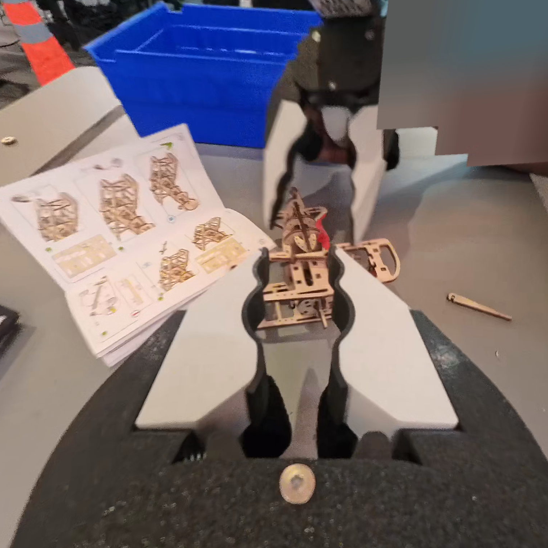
For the log: distance between the surface at x=100, y=287 and the surface at x=270, y=339? (Unit: millimetres) Don't use digits.
One hundred forty-seven millimetres
For the log: distance between the surface at x=182, y=380 and the surface at x=57, y=319? (Unit: millimetres) Don't use digits.
Two hundred thirty-six millimetres
For the log: distance between the surface at x=104, y=379 and the surface at x=147, y=315? (Unit: millimetres) Don't use digits.
Fifty-three millimetres
What's the depth to the surface at x=270, y=339? (Unit: millimetres) Don't use digits.
Two hundred thirty-two millimetres
